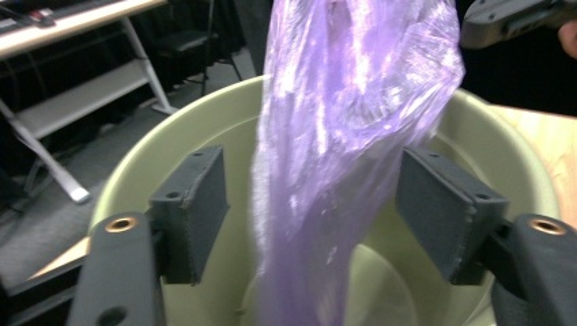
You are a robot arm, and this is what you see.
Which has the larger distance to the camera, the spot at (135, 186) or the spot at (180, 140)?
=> spot at (180, 140)
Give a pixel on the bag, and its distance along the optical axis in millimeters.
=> (340, 136), 130 mm
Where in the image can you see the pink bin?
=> pink bin not visible
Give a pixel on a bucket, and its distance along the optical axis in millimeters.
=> (169, 129), 200 mm
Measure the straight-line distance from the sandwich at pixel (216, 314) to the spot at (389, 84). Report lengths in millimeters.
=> no sandwich visible
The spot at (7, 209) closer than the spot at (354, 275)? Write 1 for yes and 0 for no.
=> 0
